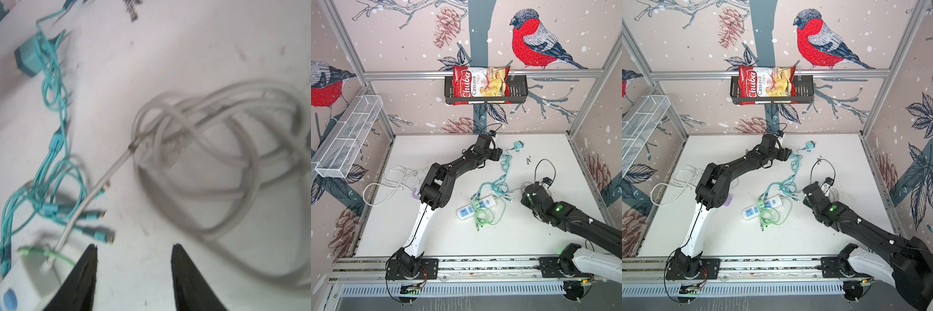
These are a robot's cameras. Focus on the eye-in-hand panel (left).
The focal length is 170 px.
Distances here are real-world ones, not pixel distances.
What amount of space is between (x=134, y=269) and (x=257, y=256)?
10.9 centimetres

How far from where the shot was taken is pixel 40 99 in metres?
0.26

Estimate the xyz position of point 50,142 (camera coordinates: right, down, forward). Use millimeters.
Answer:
(-141, -16, 218)

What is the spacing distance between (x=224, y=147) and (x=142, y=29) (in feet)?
0.57

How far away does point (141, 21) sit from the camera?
0.23 metres

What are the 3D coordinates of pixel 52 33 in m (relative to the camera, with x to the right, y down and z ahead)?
(-0.177, -0.196, 0.277)

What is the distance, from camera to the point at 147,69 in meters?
0.21

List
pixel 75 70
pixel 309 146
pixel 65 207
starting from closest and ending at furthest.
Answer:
pixel 309 146 < pixel 65 207 < pixel 75 70

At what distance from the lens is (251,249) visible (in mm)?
153

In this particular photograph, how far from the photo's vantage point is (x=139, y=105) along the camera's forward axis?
0.20 m

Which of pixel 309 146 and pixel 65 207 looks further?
pixel 65 207

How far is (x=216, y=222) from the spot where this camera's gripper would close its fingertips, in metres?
0.10

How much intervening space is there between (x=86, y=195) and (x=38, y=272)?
0.312 ft

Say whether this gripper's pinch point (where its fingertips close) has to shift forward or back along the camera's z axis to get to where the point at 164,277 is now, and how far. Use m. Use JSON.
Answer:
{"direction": "forward", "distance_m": 0.071}

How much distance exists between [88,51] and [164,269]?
0.907 feet

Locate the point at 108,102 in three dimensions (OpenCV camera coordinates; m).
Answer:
(-0.061, -0.063, 0.217)

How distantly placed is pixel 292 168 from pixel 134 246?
153 mm

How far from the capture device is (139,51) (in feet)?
0.72

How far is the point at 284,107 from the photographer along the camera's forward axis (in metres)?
0.17

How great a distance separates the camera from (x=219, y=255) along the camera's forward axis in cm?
15.6

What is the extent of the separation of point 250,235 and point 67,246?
7.55 inches

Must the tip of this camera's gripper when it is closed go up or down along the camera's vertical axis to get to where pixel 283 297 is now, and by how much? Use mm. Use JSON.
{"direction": "down", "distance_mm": 49}

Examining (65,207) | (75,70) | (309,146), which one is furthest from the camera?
(75,70)

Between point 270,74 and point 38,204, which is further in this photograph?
point 38,204

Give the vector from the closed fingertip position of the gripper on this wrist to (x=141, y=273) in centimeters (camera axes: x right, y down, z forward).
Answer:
(-0.1, 5.8, 7.7)

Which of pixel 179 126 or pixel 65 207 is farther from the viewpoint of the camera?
pixel 65 207

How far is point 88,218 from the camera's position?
19.0cm
